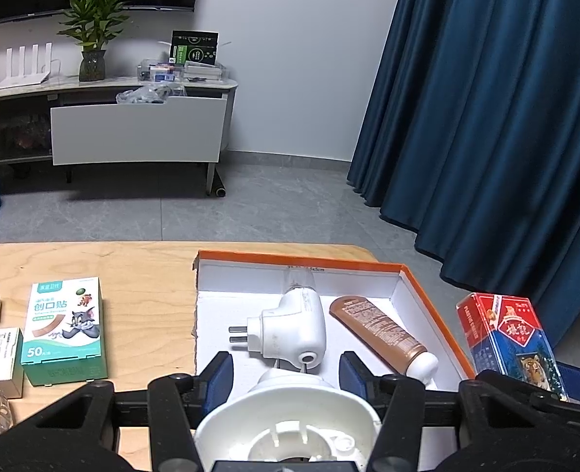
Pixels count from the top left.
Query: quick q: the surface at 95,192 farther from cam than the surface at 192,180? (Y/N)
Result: N
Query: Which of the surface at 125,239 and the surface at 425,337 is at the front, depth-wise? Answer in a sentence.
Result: Looking at the surface at 125,239 and the surface at 425,337, the camera sits closer to the surface at 425,337.
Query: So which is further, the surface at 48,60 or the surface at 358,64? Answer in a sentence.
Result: Of the two, the surface at 48,60 and the surface at 358,64, the farther is the surface at 358,64.
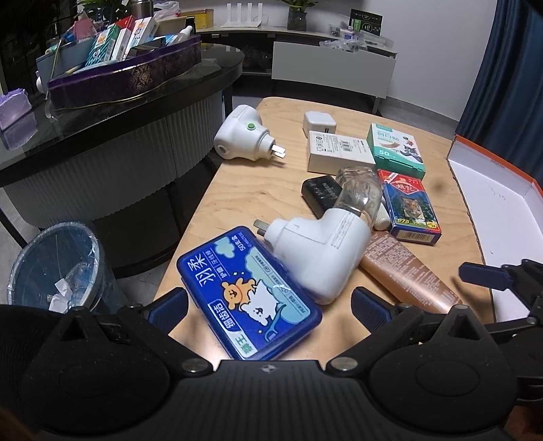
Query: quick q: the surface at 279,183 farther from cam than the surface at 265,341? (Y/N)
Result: Y
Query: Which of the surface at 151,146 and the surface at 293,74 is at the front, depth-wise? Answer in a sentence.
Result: Looking at the surface at 151,146 and the surface at 293,74, the camera sits closer to the surface at 151,146.
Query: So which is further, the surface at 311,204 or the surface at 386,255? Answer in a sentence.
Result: Of the two, the surface at 311,204 and the surface at 386,255, the farther is the surface at 311,204.
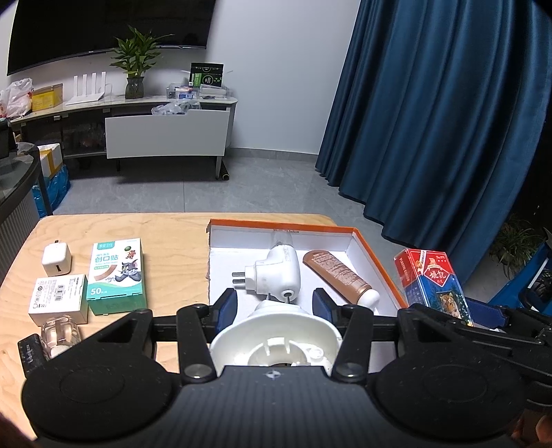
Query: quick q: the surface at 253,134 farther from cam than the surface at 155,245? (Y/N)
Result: Y
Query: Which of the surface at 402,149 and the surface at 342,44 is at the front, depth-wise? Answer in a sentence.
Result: Looking at the surface at 402,149 and the surface at 342,44, the camera sits closer to the surface at 402,149.
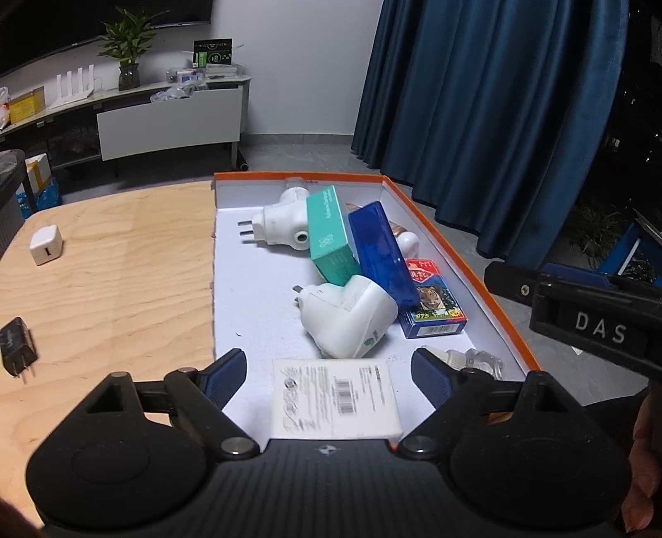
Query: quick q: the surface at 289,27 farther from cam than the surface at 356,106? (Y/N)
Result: N
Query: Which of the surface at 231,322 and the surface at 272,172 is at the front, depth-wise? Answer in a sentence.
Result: Looking at the surface at 231,322 and the surface at 272,172, the camera sits closer to the surface at 231,322.
